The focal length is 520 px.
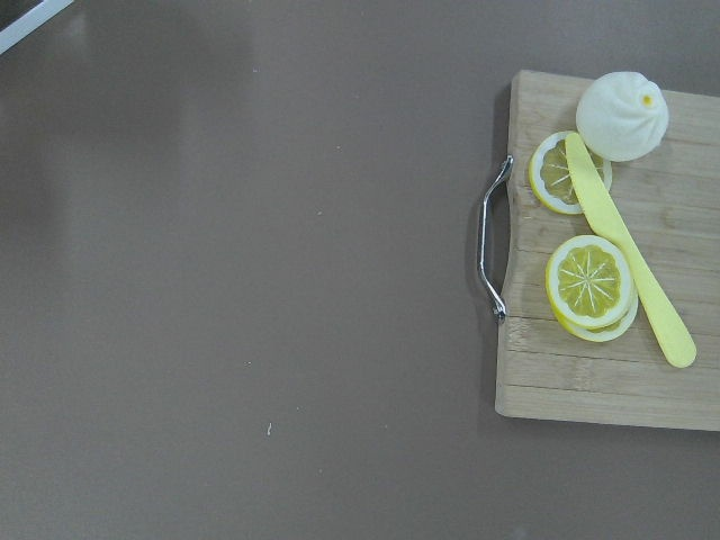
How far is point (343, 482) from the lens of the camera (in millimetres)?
335

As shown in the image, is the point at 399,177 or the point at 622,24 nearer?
the point at 399,177

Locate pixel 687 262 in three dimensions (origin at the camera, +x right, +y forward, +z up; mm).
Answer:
(228, 363, 7)

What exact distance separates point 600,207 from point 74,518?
38.8cm

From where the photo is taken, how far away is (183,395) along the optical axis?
0.332m

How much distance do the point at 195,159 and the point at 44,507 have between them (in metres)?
0.236

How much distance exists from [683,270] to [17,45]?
47.9 centimetres

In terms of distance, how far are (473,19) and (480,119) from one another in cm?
7.7

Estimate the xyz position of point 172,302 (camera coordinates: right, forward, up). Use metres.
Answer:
(-0.121, 0.338, -0.019)

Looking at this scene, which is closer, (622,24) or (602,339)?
(602,339)

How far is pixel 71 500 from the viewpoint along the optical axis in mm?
318

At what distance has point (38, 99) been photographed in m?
0.346

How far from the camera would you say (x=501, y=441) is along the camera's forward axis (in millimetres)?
349

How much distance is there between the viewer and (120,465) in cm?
32.3

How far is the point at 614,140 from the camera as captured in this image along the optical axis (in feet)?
1.112

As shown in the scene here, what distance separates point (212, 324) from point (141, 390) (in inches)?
2.34

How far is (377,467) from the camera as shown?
0.339m

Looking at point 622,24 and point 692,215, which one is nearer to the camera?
point 692,215

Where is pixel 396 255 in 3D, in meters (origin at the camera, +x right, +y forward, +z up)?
(0.025, 0.357, 0.012)

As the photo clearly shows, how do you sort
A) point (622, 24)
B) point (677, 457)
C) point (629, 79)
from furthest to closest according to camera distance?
point (622, 24)
point (677, 457)
point (629, 79)

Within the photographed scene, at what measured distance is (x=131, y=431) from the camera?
0.326m

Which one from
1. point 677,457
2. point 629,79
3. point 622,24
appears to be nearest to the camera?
point 629,79

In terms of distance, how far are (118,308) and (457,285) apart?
0.223 meters
